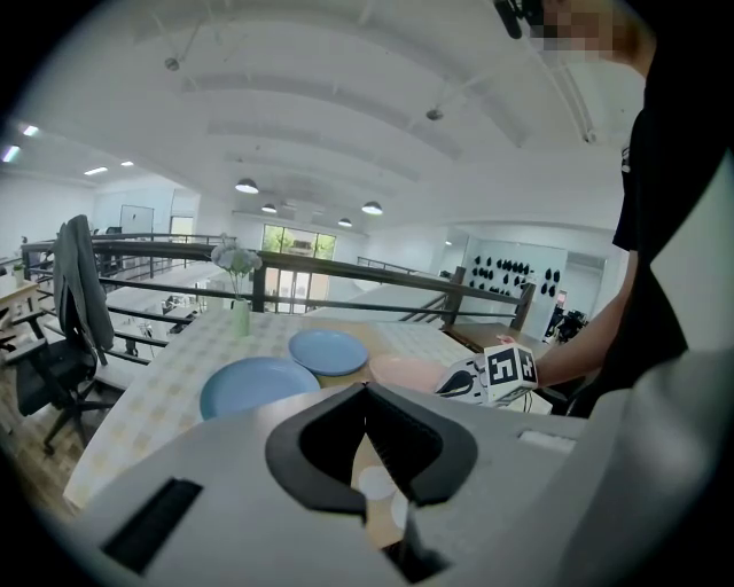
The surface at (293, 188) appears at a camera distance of 4.5 m.
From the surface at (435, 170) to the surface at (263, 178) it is 4.5 m.
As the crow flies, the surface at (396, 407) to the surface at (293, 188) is 5.9 m.
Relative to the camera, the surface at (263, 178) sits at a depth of 3.9 m.
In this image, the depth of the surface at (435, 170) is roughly 3.3 m.
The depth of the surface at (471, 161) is 2.6 m.
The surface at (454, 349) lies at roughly 0.8 m from the camera.
